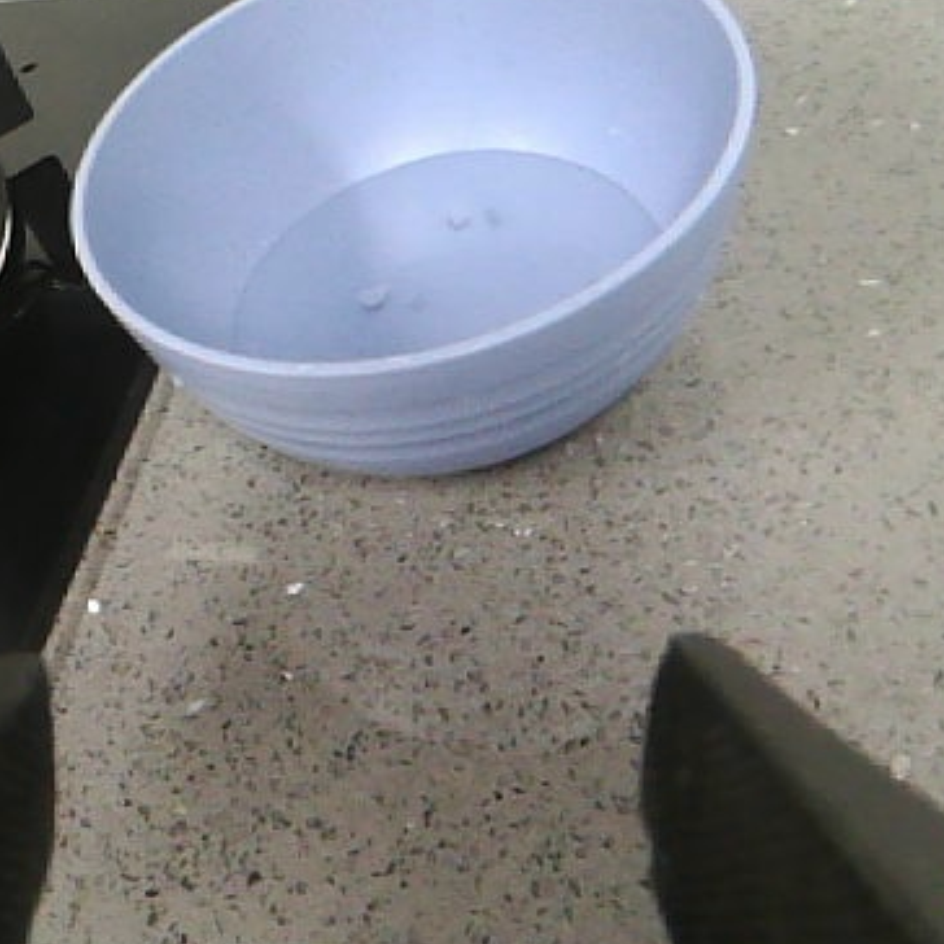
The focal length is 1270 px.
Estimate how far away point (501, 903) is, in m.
0.23
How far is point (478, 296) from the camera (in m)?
0.33
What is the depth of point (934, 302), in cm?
30.2
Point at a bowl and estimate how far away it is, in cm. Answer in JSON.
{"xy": [405, 208], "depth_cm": 34.8}
